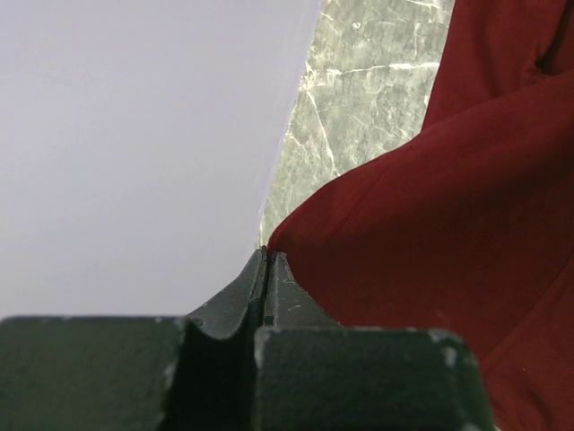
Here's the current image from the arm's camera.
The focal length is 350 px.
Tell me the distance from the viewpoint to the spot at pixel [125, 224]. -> In camera coordinates, the spot at pixel [125, 224] has a depth of 496 millimetres.
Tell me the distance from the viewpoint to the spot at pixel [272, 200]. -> In camera coordinates, the spot at pixel [272, 200] has a depth of 576 millimetres.
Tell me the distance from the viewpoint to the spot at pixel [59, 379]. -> In camera coordinates, the spot at pixel [59, 379] has a depth of 30 millimetres.
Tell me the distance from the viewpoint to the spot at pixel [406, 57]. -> In camera coordinates, the spot at pixel [406, 57] has a depth of 367 millimetres.
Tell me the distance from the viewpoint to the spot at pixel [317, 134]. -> In camera coordinates, the spot at pixel [317, 134] has a depth of 486 millimetres.
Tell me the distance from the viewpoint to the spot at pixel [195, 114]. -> In camera coordinates, the spot at pixel [195, 114] has a depth of 478 millimetres.
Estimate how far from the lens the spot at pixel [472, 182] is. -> The z-distance from the camera to the spot at pixel [472, 182] is 195 millimetres.
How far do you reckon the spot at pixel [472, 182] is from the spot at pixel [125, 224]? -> As the crow flies, the spot at pixel [472, 182] to the spot at pixel [125, 224] is 449 millimetres.
